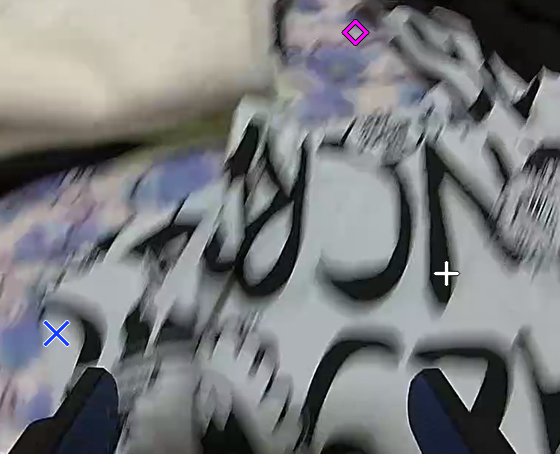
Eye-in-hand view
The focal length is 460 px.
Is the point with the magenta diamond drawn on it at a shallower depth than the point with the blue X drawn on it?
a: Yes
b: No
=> b
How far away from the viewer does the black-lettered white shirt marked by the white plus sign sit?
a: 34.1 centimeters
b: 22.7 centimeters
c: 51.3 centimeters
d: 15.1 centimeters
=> b
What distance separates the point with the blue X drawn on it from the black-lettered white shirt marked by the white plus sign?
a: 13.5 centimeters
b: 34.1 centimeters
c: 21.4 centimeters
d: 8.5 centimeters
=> c
